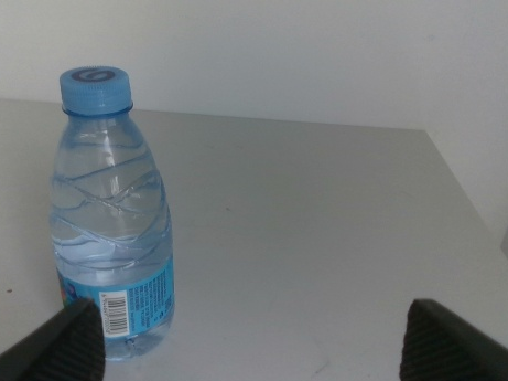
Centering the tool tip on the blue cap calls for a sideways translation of 6cm to the left.
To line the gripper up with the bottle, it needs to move 6cm to the left.
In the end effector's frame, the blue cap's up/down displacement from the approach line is 4cm up.
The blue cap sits 21cm from the camera.
